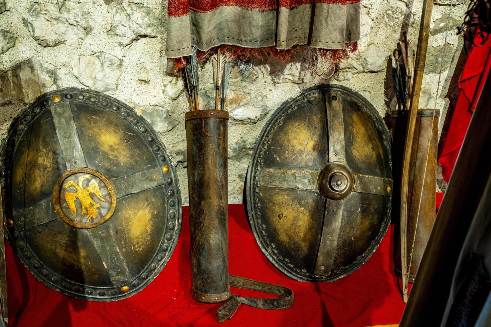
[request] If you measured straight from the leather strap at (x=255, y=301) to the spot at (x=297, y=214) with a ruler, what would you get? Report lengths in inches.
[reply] Approx. 11.4 in.
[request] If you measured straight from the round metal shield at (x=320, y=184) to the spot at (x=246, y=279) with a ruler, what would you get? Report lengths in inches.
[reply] Approx. 14.6 in.
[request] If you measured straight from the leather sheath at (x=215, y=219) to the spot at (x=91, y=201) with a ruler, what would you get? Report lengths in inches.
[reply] Approx. 13.7 in.
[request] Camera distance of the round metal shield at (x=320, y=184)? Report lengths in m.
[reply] Approx. 1.281 m.
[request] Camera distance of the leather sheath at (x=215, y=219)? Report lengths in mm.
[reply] Approx. 1201 mm.
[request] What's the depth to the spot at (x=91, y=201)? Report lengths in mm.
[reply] Approx. 1139 mm.
